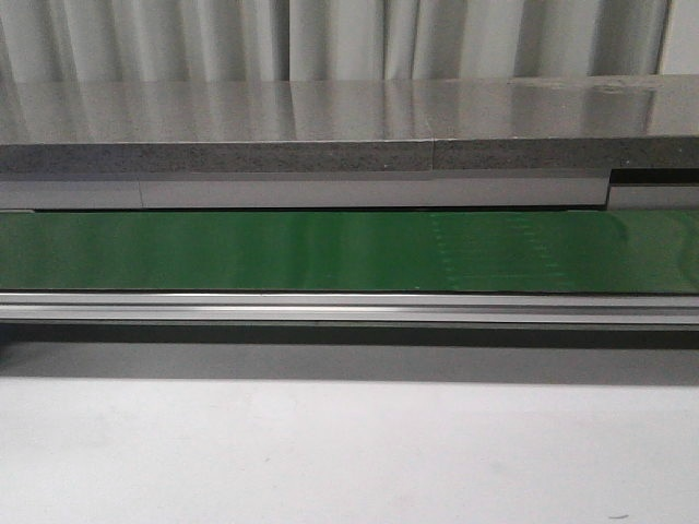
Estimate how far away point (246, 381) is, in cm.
37.9
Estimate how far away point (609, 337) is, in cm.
41.7
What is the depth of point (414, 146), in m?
0.641
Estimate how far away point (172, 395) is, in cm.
36.7
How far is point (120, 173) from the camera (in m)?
0.687
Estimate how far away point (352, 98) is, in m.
1.237
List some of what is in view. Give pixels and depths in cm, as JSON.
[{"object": "green conveyor belt", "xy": [558, 251], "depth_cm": 40.4}, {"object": "grey stone counter", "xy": [650, 122], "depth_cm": 119.8}, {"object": "white pleated curtain", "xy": [42, 40], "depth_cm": 127.2}, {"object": "aluminium conveyor side rail", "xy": [275, 308], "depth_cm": 36.7}]
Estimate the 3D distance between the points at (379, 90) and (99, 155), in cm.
73.1
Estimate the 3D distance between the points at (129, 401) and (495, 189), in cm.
49.5
